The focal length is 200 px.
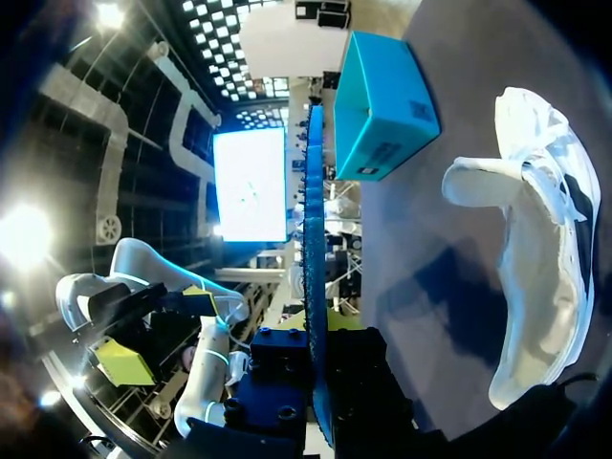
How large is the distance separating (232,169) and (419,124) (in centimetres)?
162.2

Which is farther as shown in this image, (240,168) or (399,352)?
(240,168)

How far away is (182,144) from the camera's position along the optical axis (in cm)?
397.8

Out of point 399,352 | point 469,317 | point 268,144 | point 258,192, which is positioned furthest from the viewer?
point 258,192

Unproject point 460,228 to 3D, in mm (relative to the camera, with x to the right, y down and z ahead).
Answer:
(229, -11, 270)

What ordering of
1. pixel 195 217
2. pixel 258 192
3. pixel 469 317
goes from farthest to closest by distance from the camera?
pixel 195 217 > pixel 258 192 > pixel 469 317

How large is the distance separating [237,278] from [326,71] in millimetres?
6801

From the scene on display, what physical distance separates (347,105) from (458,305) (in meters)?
0.706

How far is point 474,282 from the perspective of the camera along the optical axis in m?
0.231

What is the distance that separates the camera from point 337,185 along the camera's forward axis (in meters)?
3.967

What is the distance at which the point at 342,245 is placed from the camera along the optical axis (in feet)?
10.266

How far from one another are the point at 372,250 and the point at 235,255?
6.320 m

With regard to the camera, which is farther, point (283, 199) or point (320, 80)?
point (320, 80)

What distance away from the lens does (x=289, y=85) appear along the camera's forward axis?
4981mm

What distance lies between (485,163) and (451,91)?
0.315 meters

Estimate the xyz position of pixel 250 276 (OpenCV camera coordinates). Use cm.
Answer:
(-212.3, 127.9, 582.9)

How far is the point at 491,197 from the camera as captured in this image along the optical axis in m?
0.084

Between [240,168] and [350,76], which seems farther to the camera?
[240,168]

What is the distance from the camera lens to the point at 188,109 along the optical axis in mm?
3839

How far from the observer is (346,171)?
1.817 feet

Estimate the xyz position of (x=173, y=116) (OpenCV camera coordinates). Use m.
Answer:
(-3.654, -2.979, 3.386)

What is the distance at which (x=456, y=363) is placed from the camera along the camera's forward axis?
0.231 meters

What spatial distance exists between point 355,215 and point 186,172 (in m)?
4.551
